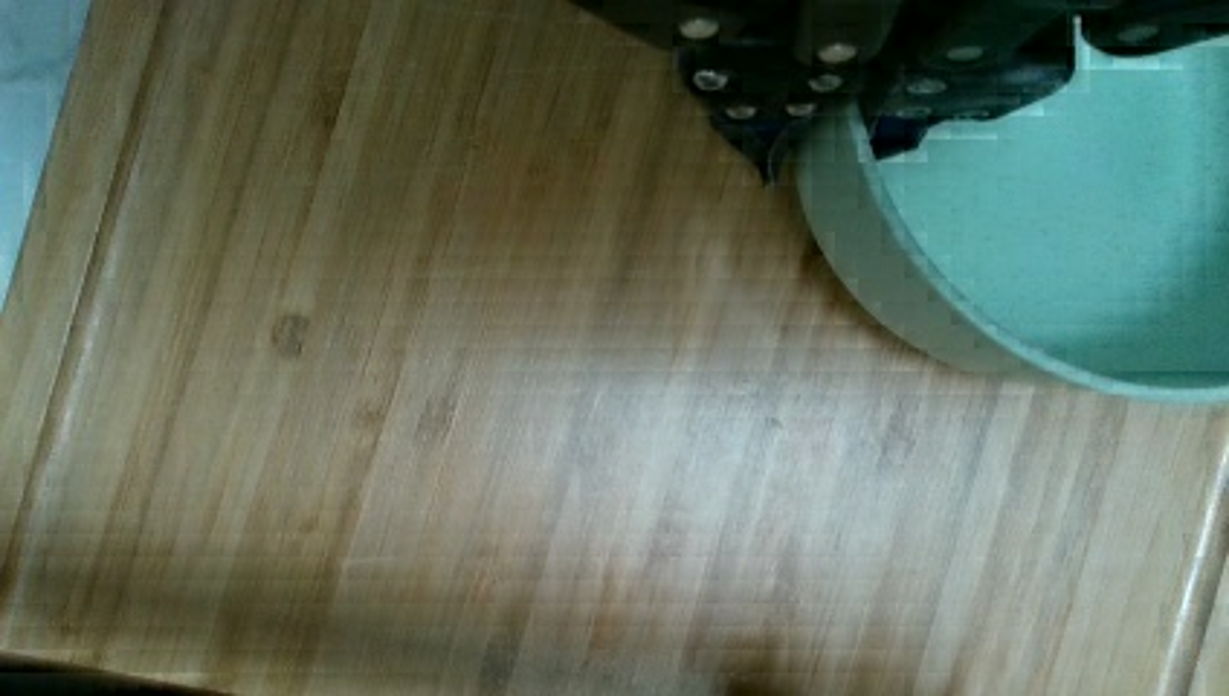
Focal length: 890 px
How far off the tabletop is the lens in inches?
The camera is at 8.0 inches.

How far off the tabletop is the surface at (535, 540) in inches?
It's 0.0 inches up.

